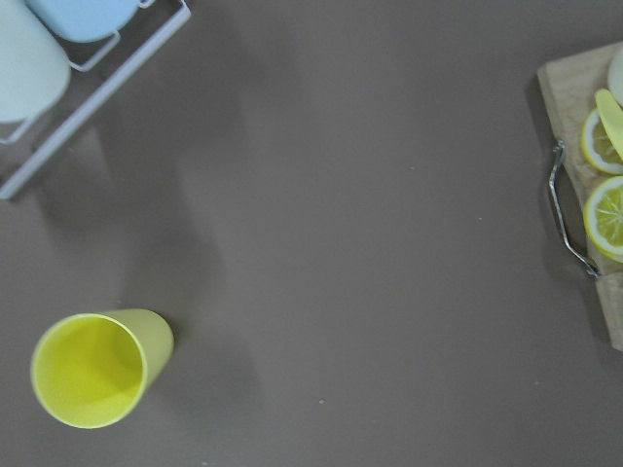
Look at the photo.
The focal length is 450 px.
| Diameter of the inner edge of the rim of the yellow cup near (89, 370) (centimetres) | 7.1cm |
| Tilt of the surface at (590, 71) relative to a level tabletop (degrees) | 3 degrees |
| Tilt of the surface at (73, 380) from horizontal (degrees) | 81 degrees |
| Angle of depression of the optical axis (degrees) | 88 degrees |
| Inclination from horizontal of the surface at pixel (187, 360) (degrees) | 0 degrees |
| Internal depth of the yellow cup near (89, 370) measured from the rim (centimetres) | 8.1cm |
